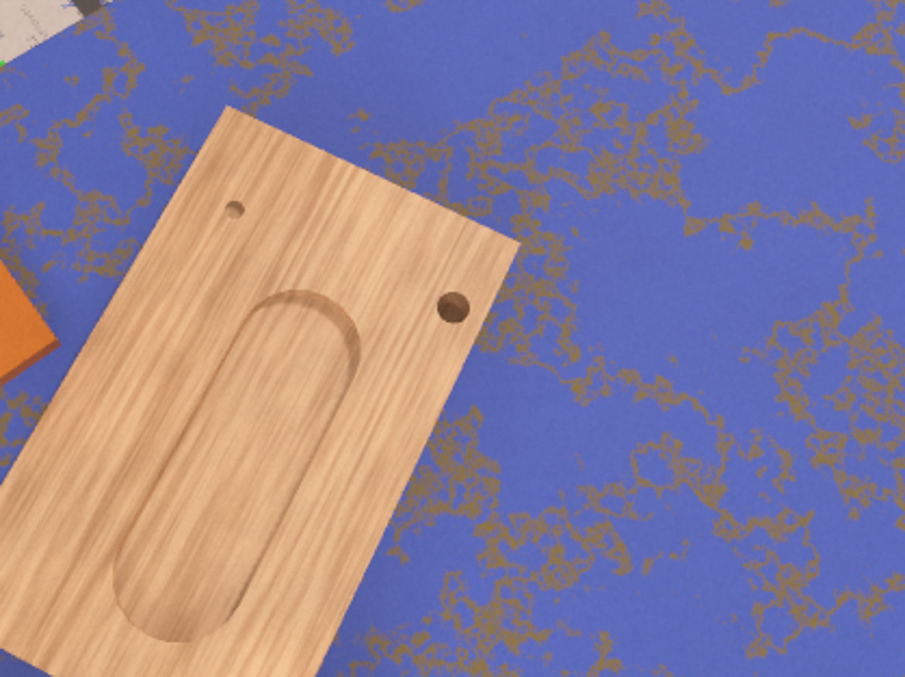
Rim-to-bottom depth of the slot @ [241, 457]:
0.008 m
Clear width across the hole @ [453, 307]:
0.013 m
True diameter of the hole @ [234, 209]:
0.008 m
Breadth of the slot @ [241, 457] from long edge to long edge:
0.047 m
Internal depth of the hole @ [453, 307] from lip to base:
0.015 m
